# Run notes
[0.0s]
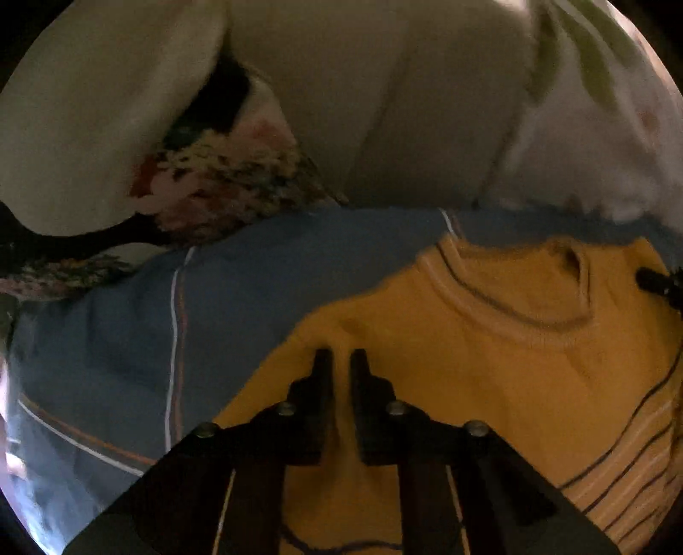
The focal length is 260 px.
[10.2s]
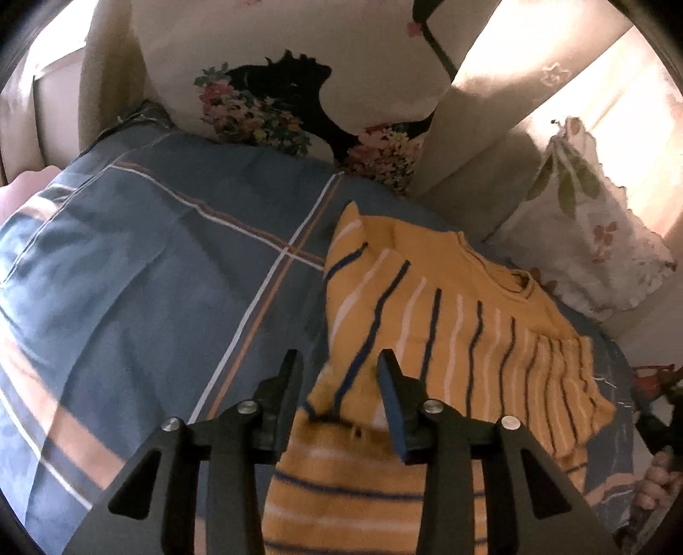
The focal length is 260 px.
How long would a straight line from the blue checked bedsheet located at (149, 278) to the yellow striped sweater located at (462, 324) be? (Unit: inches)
8.9 inches

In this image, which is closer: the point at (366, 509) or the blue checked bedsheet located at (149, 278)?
The point at (366, 509)

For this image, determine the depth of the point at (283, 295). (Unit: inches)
6.7 inches

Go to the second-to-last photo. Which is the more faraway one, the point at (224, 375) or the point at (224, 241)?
The point at (224, 241)

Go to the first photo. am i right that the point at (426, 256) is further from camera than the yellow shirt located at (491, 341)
Yes

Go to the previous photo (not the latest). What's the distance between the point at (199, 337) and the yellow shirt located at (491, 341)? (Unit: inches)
6.6 inches

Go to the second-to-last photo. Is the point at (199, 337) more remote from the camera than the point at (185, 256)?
No

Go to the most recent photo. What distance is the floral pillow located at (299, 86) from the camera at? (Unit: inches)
6.9 inches

